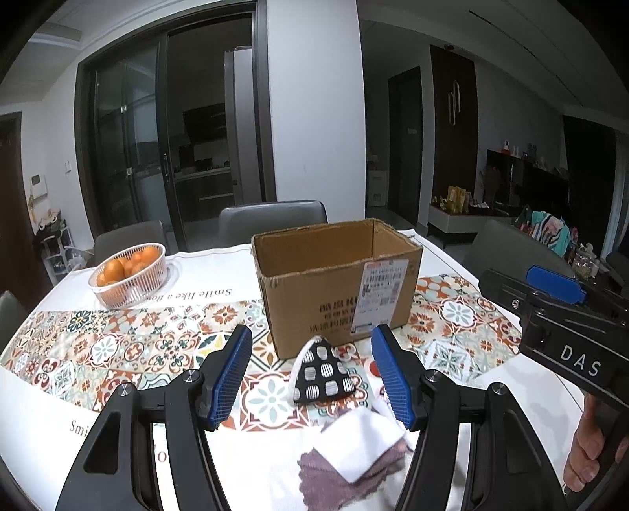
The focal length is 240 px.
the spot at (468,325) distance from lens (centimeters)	38
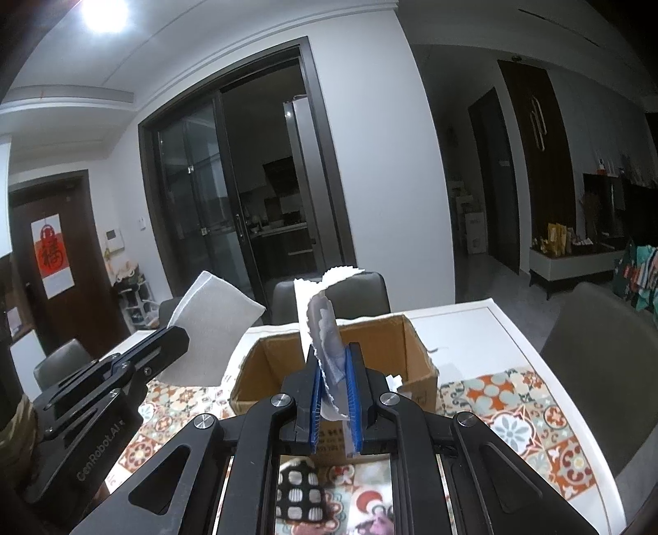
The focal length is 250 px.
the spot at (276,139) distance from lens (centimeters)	314
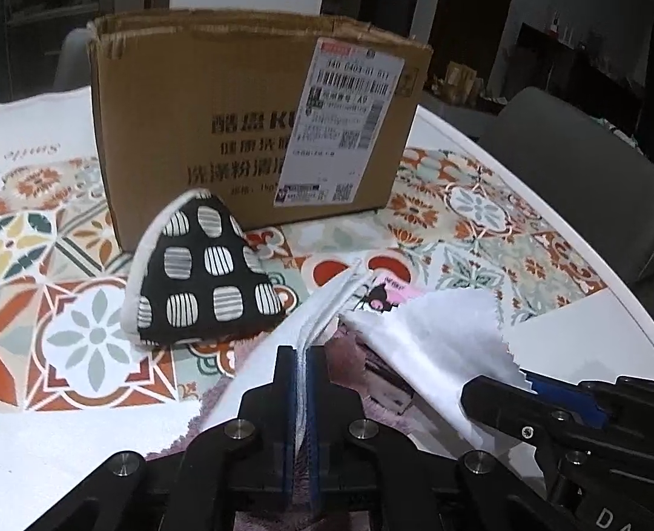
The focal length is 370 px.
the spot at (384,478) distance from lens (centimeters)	6
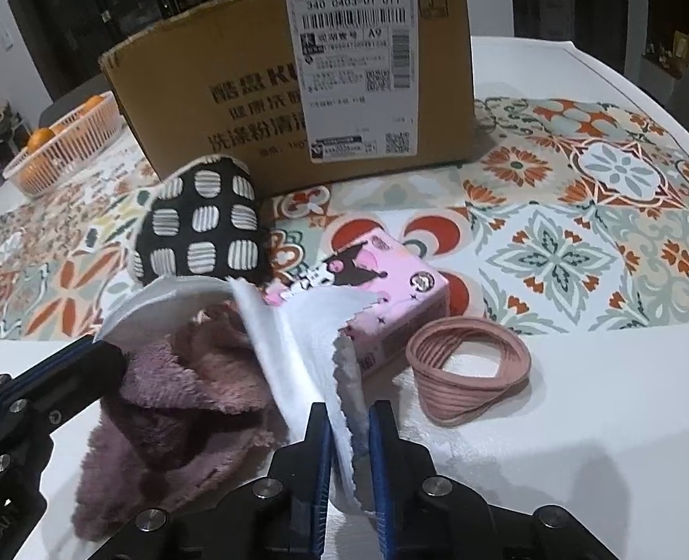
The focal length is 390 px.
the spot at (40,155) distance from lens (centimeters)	44
